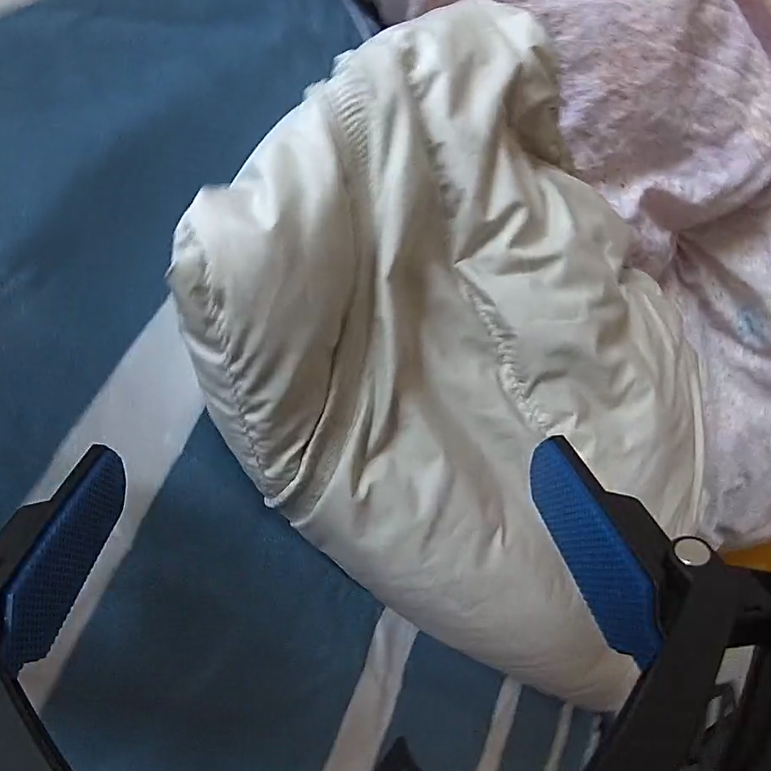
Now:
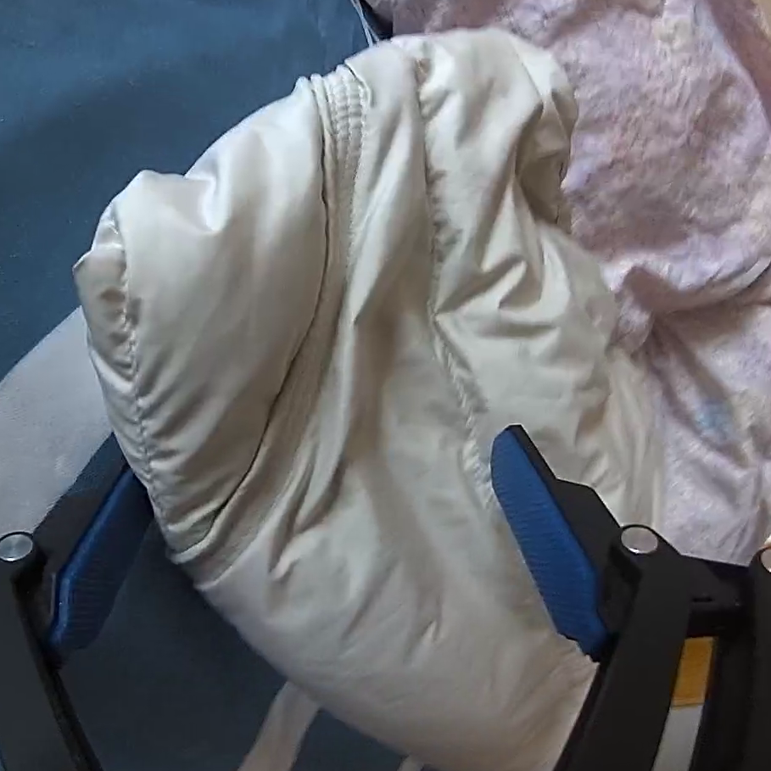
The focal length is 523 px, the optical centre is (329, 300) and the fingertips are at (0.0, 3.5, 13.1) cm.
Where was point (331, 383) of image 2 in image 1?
[377, 330]
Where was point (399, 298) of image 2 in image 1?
[423, 254]
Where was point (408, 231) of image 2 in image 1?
[420, 198]
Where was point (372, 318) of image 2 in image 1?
[402, 273]
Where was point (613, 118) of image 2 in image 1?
[599, 54]
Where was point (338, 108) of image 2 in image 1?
[343, 108]
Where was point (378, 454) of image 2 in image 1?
[426, 384]
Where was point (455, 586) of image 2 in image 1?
[513, 493]
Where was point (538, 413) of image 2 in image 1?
[557, 332]
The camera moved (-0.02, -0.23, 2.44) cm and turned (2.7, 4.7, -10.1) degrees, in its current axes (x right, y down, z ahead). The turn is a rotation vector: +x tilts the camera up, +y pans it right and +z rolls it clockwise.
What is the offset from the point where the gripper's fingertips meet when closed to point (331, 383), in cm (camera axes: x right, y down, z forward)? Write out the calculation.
In image 1: (377, 330)
Lens distortion: small
With the camera's turn undone = (377, 330) rotated by (-2.7, -4.7, 10.1) degrees = (326, 359)
Disparity in y = 359 - 383 = -24 px
Pixels from centre = 359 - 300 = 59 px
Depth = (focal length * move down - pixels from centre * move ahead) / disparity = (523 * (-0.23) - 59 * 2.44) / (-24) = (-120.29 - 143.96) / (-24) = -264.25 / (-24) = 11.0 cm
Right of the camera = (x - centre x) * depth / focal length = (331 - 329) * 11.0 / 523 = 0.0 cm
Down from the camera = (y - centre y) * depth / focal length = (383 - 300) * 11.0 / 523 = 1.7 cm
Offset = (right, down, depth) - fingertips = (0.0, 1.7, 11.0) - (0.0, 3.5, 13.1) = (0.0, -1.8, -2.1) cm
Between the fingers? no
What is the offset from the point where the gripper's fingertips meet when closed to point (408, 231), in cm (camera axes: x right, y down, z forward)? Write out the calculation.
In image 1: (420, 198)
Lens distortion: too large to triangulate
Estimated depth ≈ 11.4 cm
Right of the camera = (x - centre x) * depth / focal length = (408 - 329) * 11.4 / 523 = 1.7 cm
Down from the camera = (y - centre y) * depth / focal length = (231 - 300) * 11.4 / 523 = -1.5 cm
Offset = (right, down, depth) - fingertips = (1.7, -1.5, 11.4) - (0.0, 3.5, 13.1) = (1.7, -5.0, -1.7) cm
Between the fingers? no
